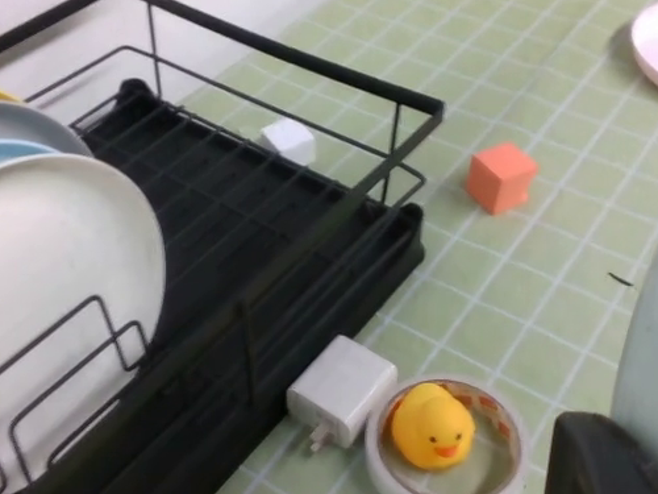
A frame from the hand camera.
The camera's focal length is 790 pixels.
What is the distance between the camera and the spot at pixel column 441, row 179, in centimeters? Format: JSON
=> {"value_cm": 68.0}
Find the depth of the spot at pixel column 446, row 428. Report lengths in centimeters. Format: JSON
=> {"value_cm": 45.5}
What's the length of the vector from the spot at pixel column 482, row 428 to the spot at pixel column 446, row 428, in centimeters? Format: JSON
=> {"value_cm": 4.4}
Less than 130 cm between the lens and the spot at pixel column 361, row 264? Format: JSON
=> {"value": true}
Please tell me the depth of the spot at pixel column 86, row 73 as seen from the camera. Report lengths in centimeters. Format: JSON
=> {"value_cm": 66.6}
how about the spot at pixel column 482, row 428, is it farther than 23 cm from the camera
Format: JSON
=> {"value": true}
